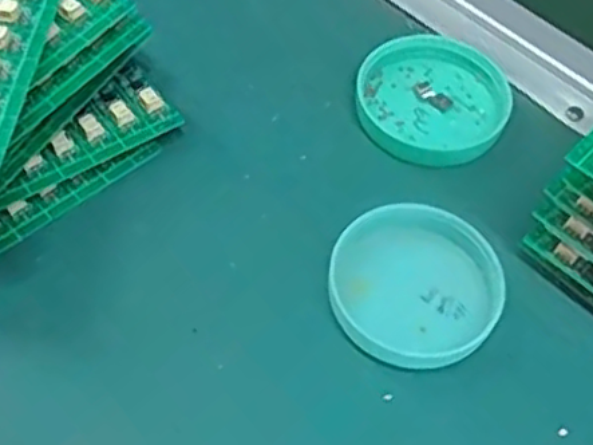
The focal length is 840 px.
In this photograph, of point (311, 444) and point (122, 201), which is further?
point (122, 201)

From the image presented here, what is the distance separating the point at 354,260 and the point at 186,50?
135 mm

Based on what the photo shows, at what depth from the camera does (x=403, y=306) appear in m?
0.32

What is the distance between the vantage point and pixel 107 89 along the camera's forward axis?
357 millimetres

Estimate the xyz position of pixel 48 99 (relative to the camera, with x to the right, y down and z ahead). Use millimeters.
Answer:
(-93, -46, 314)

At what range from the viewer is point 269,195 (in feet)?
1.15

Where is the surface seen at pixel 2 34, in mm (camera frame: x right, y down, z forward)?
(-106, -68, 300)

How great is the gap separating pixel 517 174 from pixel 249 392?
0.15 m

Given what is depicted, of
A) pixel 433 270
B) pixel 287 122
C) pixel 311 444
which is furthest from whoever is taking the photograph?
pixel 287 122

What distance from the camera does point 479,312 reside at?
32.2 centimetres

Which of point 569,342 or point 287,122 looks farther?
point 287,122

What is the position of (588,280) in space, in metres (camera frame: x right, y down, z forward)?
(0.111, 0.022, 0.322)

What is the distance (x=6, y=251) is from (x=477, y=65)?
0.725 feet

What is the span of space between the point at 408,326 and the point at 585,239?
73mm

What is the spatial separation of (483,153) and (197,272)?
0.14m

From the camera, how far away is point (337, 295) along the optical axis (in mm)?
319

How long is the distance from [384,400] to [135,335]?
93 mm

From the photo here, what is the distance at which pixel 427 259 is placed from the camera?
33.1 cm

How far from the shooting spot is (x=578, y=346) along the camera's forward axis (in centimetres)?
31.8

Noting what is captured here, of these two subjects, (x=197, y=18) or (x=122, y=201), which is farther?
(x=197, y=18)

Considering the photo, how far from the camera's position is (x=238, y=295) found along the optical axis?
32.0 centimetres

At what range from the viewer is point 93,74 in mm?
329

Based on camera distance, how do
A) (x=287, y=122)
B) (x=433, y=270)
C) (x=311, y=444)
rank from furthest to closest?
(x=287, y=122)
(x=433, y=270)
(x=311, y=444)
